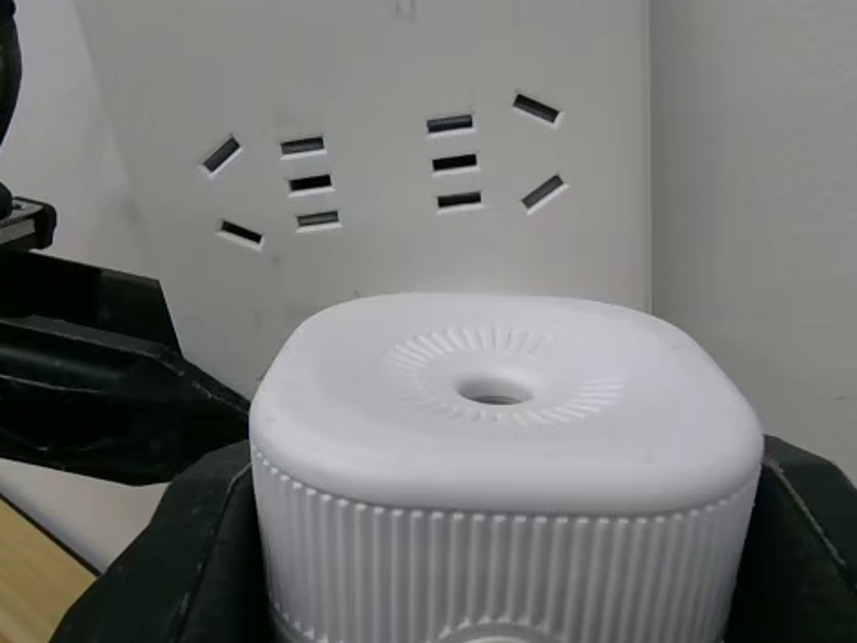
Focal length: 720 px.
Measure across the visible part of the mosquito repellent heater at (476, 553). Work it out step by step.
True size ~ 5.0 cm
Edges: (264, 553), (743, 553)
Size in pixels = 743 - 264 = 479 px
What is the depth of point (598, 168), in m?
0.107
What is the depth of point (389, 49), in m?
0.099
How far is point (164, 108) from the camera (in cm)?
10.3
